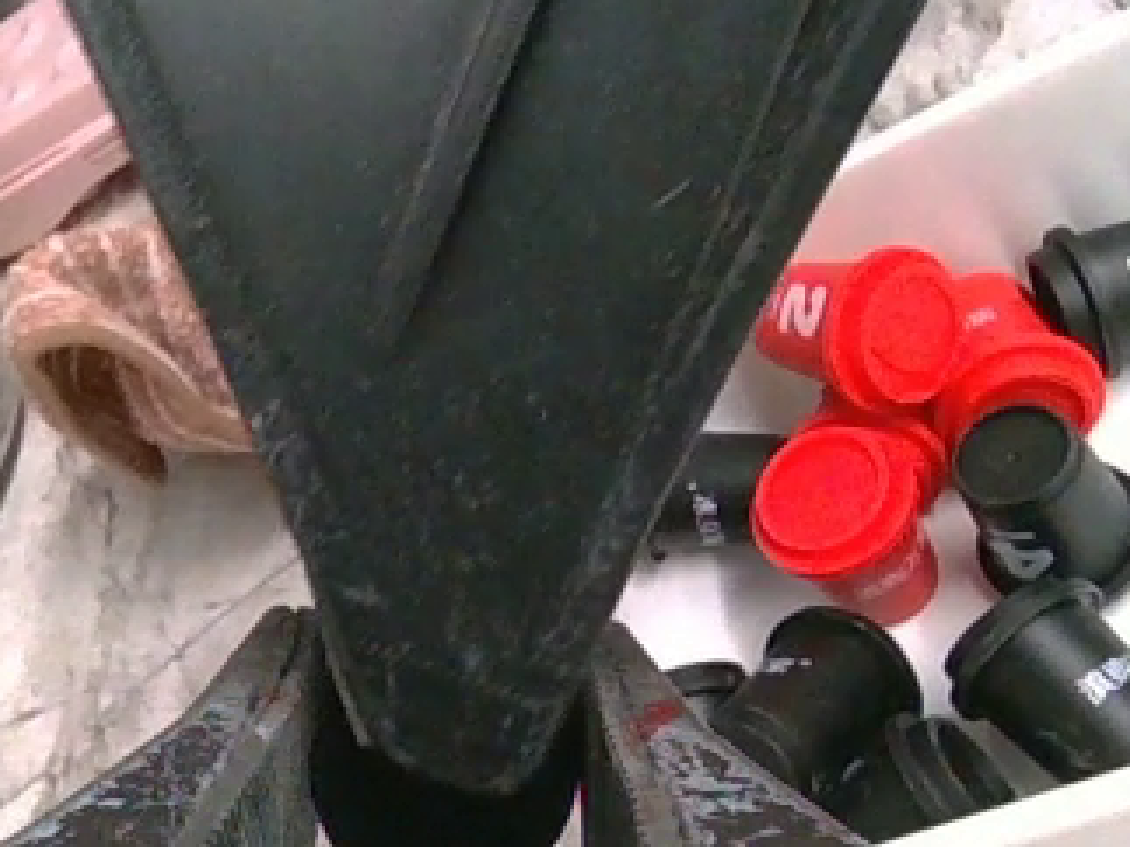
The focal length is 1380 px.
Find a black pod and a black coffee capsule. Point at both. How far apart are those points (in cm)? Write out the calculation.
Black pod: pixel (1054, 509), depth ≈ 26.8 cm
Black coffee capsule: pixel (1040, 670), depth ≈ 25.9 cm
Offset in the image plane ≈ 3.1 cm
Depth offset = 26.8 - 25.9 = 0.9 cm
Total distance = sqrt(offset in the image plane^2 + depth offset^2) = sqrt(3.1^2 + 0.9^2) = 3.2 cm
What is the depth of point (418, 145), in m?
0.099
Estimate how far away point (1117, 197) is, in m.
0.319
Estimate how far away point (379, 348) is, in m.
0.101
